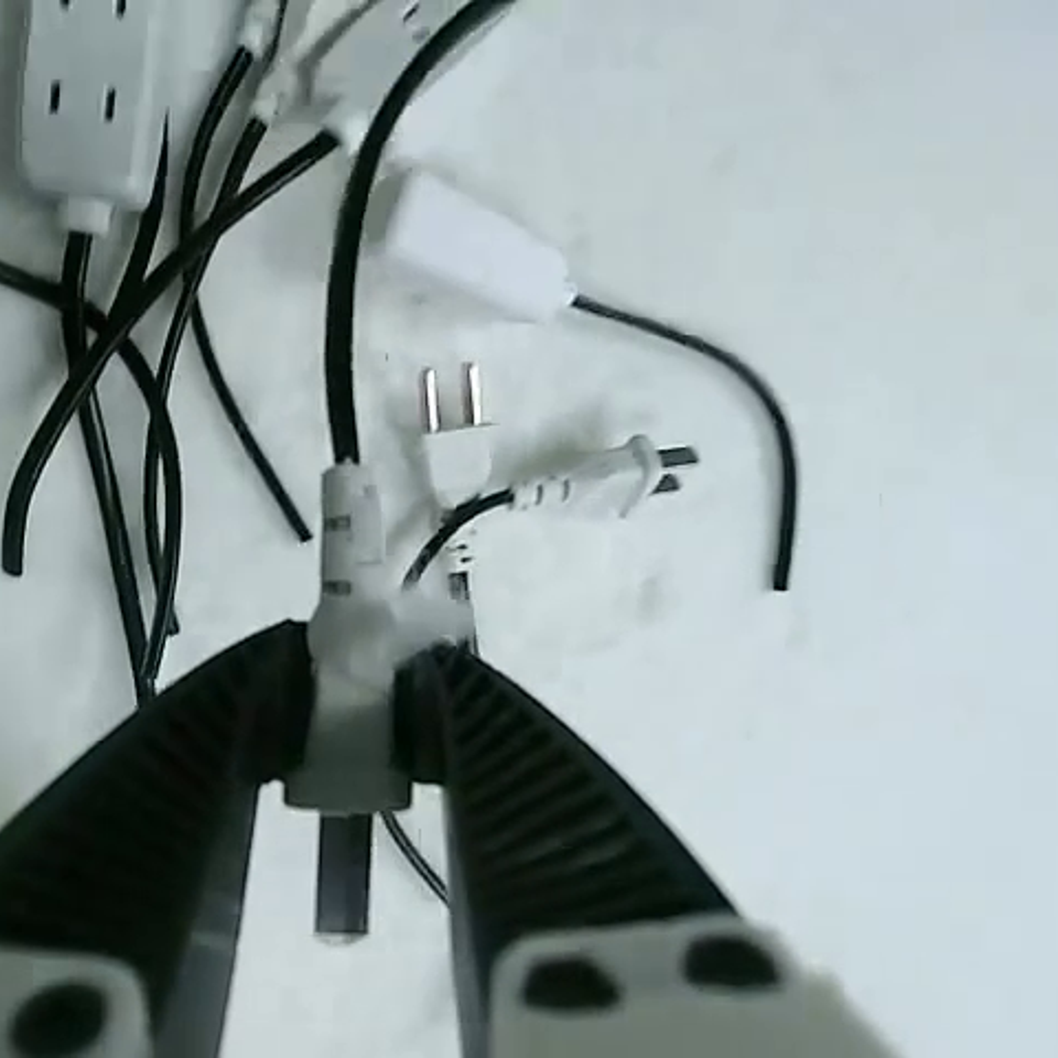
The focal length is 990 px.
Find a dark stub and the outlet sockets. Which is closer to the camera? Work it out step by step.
Dark stub: pixel (338, 880), depth ≈ 13.3 cm
Outlet sockets: pixel (102, 87), depth ≈ 22.0 cm
Depths: 13.3 < 22.0
Closer: dark stub
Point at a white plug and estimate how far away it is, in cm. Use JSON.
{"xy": [351, 662], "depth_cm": 13.2}
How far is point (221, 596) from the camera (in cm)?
24.7
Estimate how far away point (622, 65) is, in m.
0.276
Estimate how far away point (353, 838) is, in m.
0.133
